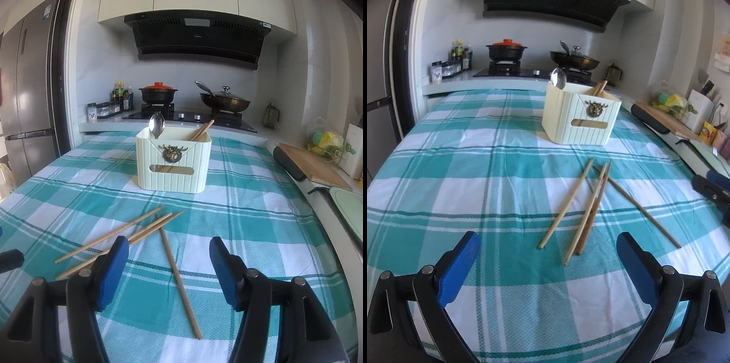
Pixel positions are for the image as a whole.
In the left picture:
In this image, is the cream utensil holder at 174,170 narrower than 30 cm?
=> Yes.
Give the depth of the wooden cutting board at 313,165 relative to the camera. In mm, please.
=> 421
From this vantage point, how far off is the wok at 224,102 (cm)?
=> 81.3
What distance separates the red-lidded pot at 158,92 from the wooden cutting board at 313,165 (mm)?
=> 890
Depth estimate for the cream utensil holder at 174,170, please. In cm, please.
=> 36.9
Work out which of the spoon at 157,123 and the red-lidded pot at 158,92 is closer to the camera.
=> spoon
